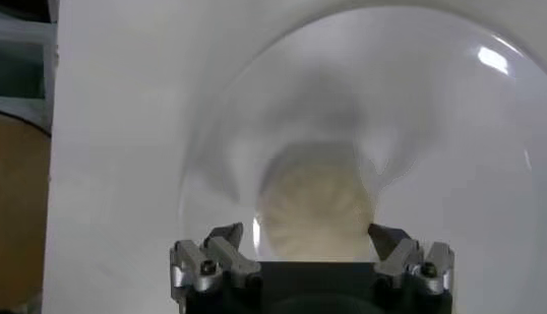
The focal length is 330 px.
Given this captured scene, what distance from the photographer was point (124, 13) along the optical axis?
0.256 m

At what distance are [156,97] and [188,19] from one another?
0.210 ft

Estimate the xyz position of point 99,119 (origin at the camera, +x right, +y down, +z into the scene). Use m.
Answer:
(-0.132, -0.029, 0.259)

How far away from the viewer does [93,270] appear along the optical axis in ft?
0.858

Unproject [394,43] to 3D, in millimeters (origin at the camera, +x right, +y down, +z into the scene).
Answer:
(89, -83, 237)

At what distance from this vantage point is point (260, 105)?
9.48 inches

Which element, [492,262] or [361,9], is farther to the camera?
[492,262]

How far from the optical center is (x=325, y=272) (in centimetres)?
15.7

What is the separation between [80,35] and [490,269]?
0.371m

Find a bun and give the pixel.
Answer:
[317,207]

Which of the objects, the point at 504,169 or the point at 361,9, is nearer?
the point at 361,9

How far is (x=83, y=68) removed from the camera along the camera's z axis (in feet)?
0.845

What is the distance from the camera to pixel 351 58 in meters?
0.241

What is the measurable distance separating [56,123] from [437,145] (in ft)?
0.966

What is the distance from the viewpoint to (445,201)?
25.9cm

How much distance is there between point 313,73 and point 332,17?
4.0 cm

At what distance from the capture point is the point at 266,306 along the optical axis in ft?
0.441
